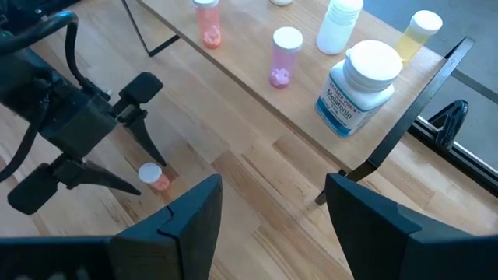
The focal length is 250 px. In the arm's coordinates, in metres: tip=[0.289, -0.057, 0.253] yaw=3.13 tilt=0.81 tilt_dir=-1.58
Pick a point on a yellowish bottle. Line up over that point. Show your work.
Yellowish bottle: pixel (426, 22)
Where the gripper would land: (263, 238)
Offset right in the image: about 0.150 m
Offset up in the image: about 0.172 m
Image right, in the arm's axes = (cos(yaw), sin(yaw)) = (cos(3.13), sin(3.13)) = (-1.000, 0.012)
Image up, in the arm's axes = (-sin(yaw), cos(yaw)) = (-0.012, -1.000)
Move = offset right * image right + offset up * image up = 0.150 * (-1.000, 0.012) + 0.172 * (-0.012, -1.000) = (-0.152, -0.170) m
Target = tip + move = (0.289, -0.057) + (-0.152, -0.170) = (0.137, -0.227) m
Distance to move = sqrt((-0.152)^2 + (-0.170)^2) = 0.228 m
Lined up before the move (within 0.02 m)? 0.228 >= 0.02, so no
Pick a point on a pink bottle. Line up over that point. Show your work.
Pink bottle: pixel (288, 36)
Where the gripper would land: (263, 238)
Offset right in the image: about 0.019 m
Offset up in the image: about 0.150 m
Image right, in the arm's axes = (cos(yaw), sin(yaw)) = (cos(3.13), sin(3.13)) = (-1.000, 0.012)
Image up, in the arm's axes = (-sin(yaw), cos(yaw)) = (-0.012, -1.000)
Move = offset right * image right + offset up * image up = 0.019 * (-1.000, 0.012) + 0.150 * (-0.012, -1.000) = (-0.021, -0.150) m
Target = tip + move = (0.289, -0.057) + (-0.021, -0.150) = (0.268, -0.207) m
Distance to move = sqrt((-0.021)^2 + (-0.150)^2) = 0.151 m
Lined up before the move (within 0.02 m)? 0.151 >= 0.02, so no
